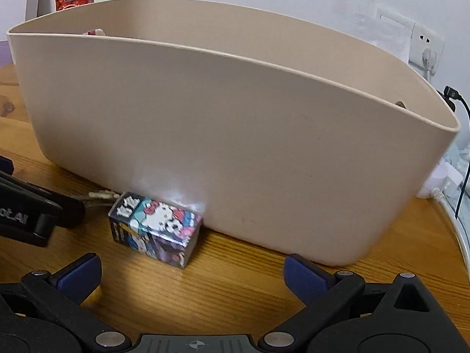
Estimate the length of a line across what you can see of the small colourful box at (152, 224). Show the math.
Physical size: about 3.3 cm
Edge pixels: (144, 253), (160, 201)
Apparent size = sqrt((160 - 144)^2 + (253 - 201)^2) = 54 px
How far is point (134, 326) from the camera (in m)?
0.138
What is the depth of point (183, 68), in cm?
10.6
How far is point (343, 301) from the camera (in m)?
0.072
